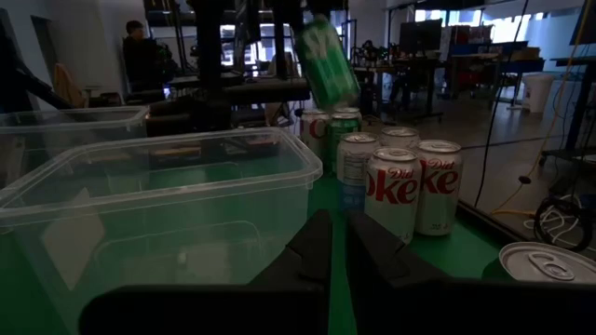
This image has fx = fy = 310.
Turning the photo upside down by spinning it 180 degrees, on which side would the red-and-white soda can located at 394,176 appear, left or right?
left
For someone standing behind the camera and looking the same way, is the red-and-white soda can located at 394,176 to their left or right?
right
